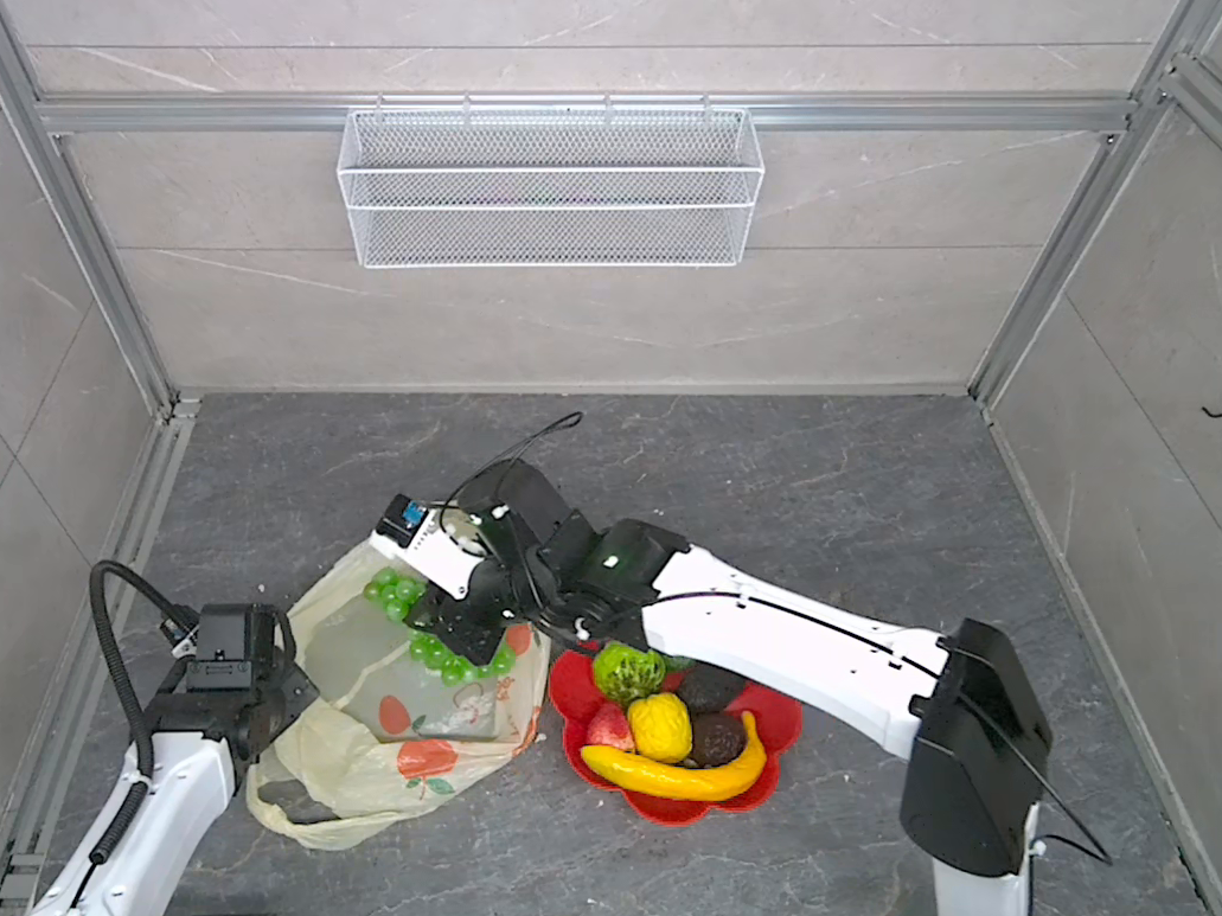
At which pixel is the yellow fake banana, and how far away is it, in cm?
(709, 785), 81.2 cm
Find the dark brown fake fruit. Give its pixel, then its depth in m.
(717, 738), 0.852 m
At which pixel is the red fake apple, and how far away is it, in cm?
(608, 726), 86.3 cm
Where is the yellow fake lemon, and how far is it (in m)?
(660, 725), 0.858 m
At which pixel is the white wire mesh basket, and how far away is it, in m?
(466, 180), 0.921 m
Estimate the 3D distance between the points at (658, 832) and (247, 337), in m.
0.826
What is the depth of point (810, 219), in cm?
105.4
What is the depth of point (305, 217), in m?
1.038
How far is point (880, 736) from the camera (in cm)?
50.5
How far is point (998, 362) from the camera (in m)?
1.210
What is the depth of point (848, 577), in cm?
104.2
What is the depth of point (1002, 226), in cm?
106.6
